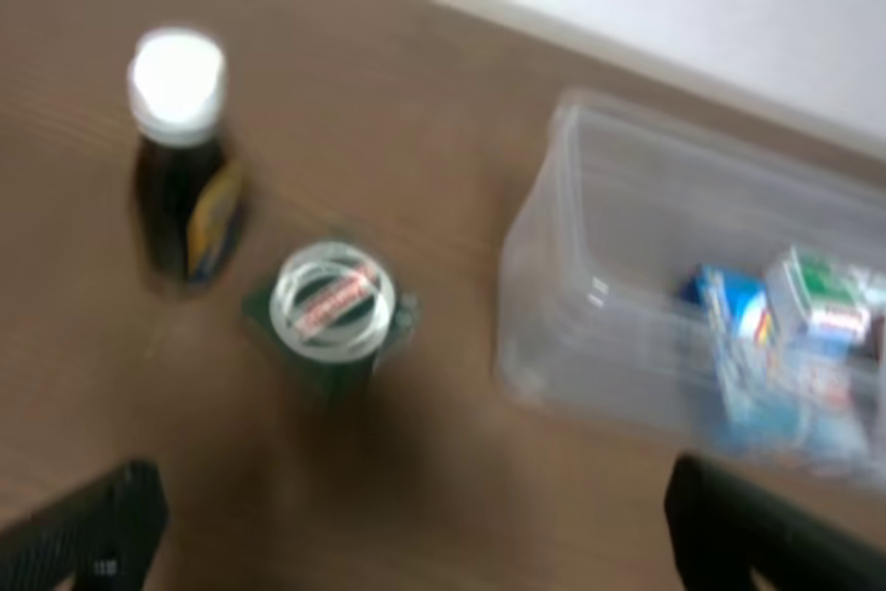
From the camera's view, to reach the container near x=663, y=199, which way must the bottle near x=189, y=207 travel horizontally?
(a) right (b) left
(a)
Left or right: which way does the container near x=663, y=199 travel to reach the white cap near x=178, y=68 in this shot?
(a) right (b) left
(b)
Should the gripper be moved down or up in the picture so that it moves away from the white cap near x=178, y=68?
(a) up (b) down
(b)
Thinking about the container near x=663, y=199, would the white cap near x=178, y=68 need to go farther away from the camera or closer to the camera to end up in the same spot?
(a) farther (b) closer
(a)
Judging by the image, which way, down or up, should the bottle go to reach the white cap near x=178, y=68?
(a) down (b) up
(b)
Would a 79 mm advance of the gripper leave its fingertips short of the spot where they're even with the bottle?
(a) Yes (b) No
(a)
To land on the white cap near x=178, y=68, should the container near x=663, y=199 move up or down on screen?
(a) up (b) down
(a)
